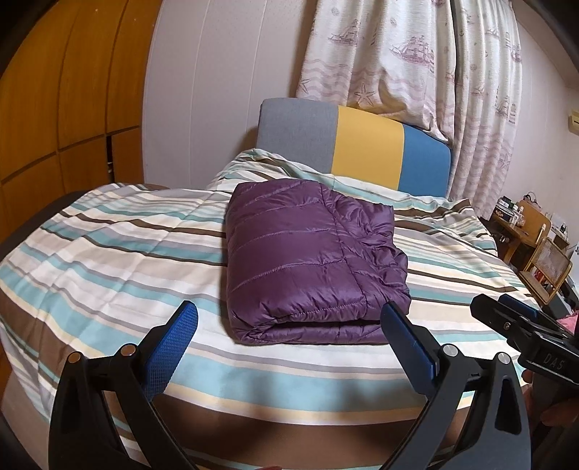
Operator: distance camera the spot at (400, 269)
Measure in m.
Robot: Around 0.29 m
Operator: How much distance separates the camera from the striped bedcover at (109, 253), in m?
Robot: Around 0.31 m
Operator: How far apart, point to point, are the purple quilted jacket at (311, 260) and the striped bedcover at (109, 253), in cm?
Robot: Around 37 cm
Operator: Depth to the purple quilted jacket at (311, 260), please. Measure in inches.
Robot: Around 10 in
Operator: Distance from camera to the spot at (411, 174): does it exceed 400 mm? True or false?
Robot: True
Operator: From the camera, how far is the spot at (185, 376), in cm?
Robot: Around 19 cm
